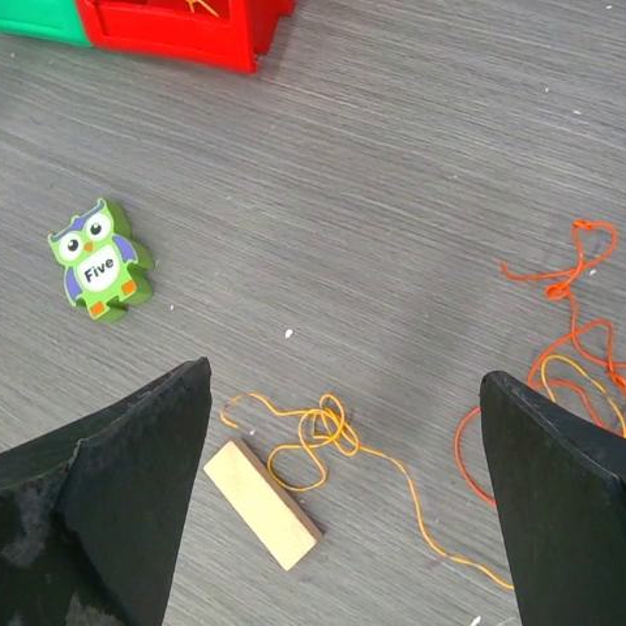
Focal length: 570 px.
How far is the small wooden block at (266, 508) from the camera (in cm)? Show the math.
Physical size ≈ 7.4 cm
Edges: (218, 451), (304, 553)
Size in pixels = √((304 − 218)² + (553 − 451)²) = 133 px
Distance from the camera = focal length × physical size / size in pixels = 570 × 7.4 / 133 = 31.7 cm
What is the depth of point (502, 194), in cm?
31.7
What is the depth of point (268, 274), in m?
0.345
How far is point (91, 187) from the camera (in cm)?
38.4
